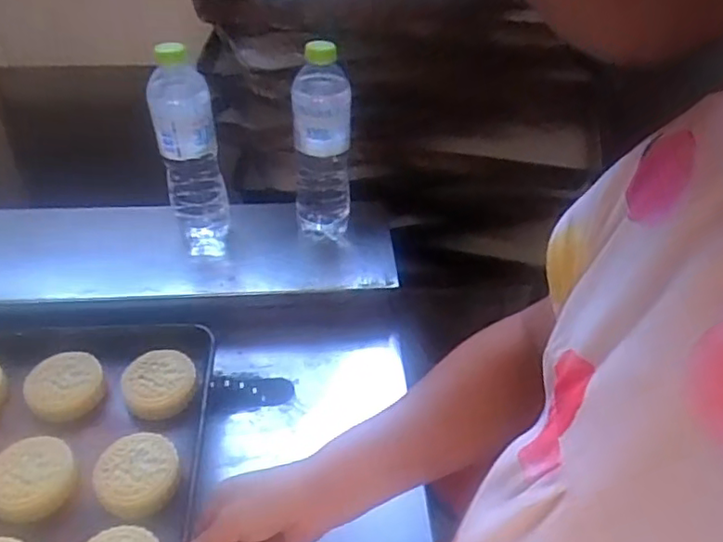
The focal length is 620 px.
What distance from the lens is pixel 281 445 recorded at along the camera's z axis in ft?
1.984

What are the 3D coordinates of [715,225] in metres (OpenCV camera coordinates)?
(0.129, -0.017, 0.224)

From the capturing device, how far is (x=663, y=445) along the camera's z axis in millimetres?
218

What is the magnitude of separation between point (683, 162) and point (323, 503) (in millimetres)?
339

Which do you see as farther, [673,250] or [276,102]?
[276,102]

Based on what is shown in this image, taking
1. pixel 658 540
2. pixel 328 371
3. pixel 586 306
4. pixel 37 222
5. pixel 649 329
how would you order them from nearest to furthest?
pixel 658 540, pixel 649 329, pixel 586 306, pixel 328 371, pixel 37 222

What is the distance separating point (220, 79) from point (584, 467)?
738 millimetres

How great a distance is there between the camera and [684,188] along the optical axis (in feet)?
0.787

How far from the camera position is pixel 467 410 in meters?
0.450

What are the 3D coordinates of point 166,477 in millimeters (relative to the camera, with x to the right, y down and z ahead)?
(-167, 177, 528)

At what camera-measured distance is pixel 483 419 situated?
0.450m

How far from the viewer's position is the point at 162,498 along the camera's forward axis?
1.720ft

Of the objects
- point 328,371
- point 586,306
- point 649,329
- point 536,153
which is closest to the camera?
point 649,329

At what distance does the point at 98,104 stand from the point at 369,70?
0.592 metres

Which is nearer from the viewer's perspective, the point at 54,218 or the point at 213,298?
the point at 213,298

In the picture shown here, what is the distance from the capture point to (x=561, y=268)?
0.308 metres

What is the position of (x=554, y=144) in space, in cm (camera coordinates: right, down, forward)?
(32.2, -21.1, 102.8)

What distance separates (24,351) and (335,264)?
34.8 cm

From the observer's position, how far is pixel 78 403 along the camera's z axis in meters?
0.589

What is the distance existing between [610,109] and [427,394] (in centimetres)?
74.2

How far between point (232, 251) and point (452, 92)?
437 mm

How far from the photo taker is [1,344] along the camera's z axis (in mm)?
631
